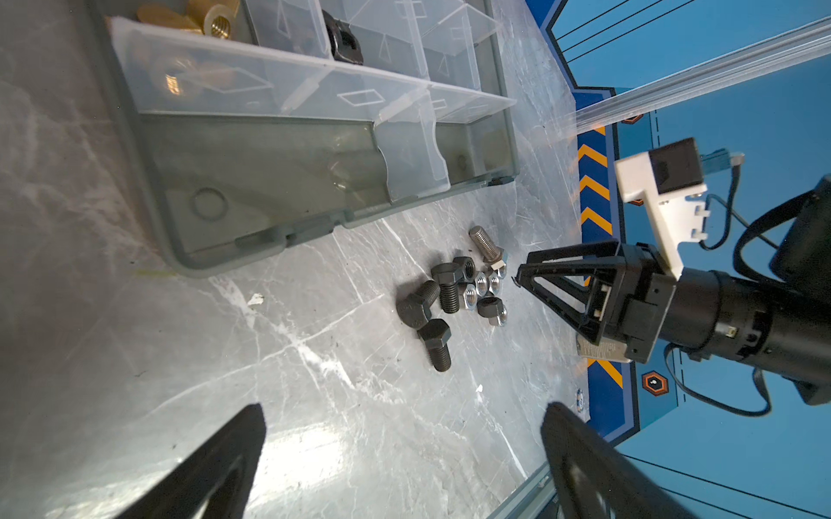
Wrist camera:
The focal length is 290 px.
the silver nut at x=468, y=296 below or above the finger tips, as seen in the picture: above
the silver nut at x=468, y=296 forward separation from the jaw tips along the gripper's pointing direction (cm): 17.8
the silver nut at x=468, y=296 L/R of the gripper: right
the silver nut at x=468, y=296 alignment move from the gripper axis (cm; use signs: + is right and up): 6.6, -7.7
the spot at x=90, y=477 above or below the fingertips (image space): below
